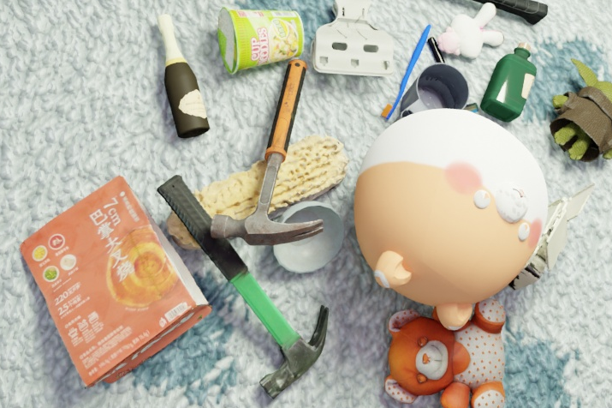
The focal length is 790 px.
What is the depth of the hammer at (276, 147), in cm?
109.6
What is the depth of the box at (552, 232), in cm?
115.1
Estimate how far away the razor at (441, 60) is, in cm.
127.5
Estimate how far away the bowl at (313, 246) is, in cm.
110.8
